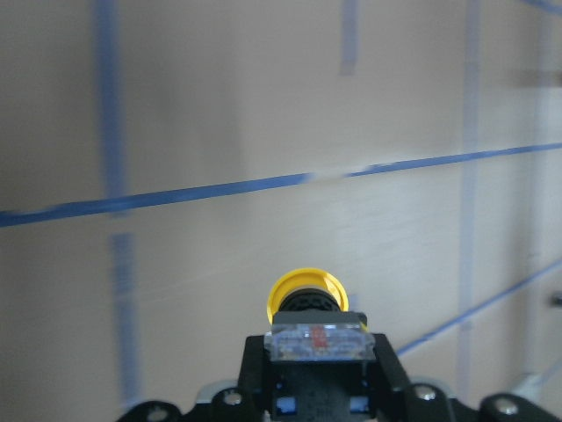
**Question:** So how far away from us is point column 214, row 39 in this picture? Measure in cm. Round it.
**Answer:** 30 cm

**Question:** From where the camera is, is point column 514, row 192 the more distant one compared to point column 4, row 151? True or false?
**Answer:** True

**Question:** I'd like the distance from the camera to point column 182, row 149. Measure in cm. Round it.
**Answer:** 29 cm

